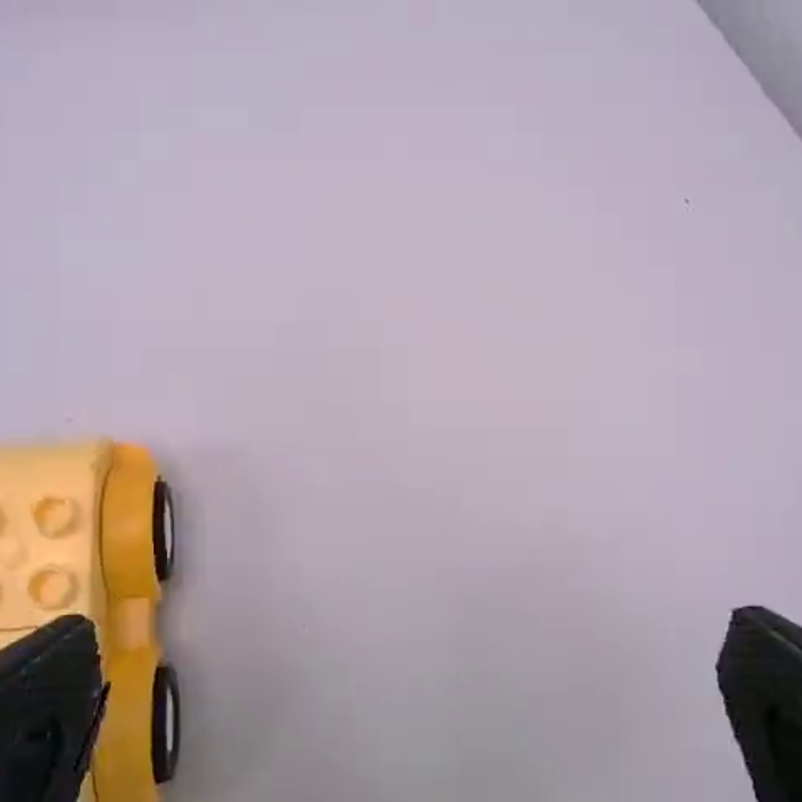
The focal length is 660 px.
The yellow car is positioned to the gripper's left.
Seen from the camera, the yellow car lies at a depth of 5.7 inches.
